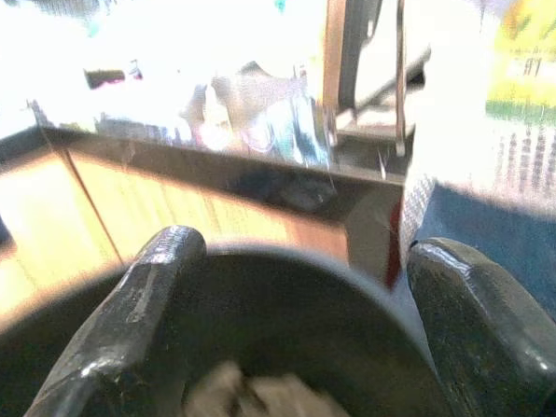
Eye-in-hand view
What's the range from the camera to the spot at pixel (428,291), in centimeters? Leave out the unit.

9.2

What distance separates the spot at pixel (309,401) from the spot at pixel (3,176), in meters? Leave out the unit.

0.997

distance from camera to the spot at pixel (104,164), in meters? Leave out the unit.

0.945

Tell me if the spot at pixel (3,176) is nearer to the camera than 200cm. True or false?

True

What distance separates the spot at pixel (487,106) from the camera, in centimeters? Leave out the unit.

25.0

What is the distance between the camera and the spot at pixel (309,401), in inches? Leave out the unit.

11.8

